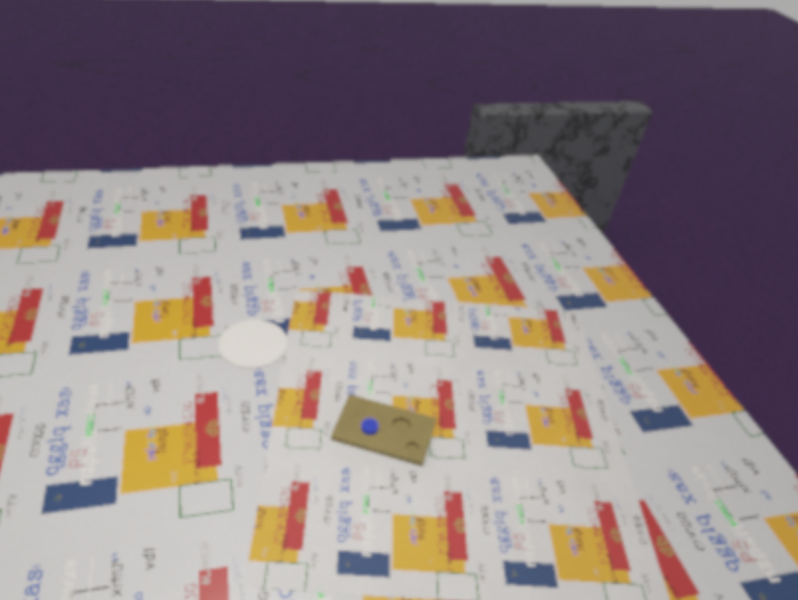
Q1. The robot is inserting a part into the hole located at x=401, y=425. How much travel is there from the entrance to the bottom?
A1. ~0.5 cm

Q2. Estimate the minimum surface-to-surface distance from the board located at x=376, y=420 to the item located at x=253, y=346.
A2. ~10.8 cm

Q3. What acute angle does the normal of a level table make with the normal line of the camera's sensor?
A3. ~50°

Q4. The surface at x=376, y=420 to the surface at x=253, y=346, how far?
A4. ~19.7 cm

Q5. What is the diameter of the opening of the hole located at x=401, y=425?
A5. ~2.2 cm

